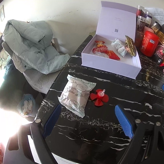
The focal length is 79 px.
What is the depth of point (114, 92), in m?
0.24
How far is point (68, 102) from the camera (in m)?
0.19
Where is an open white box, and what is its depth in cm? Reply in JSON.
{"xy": [110, 64], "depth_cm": 26.5}
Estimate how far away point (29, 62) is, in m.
0.47
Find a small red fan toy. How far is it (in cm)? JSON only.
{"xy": [99, 97], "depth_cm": 20.9}
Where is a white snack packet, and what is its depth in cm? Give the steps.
Pixel: (76, 95)
Opposite edges: (62, 91), (87, 100)
Span in pixels = √((87 - 62)² + (100 - 91)²) = 27 px
Actual span ≈ 7.2 cm
Depth = focal length × actual span / span in pixels = 79 × 7.2 / 27 = 21.1 cm
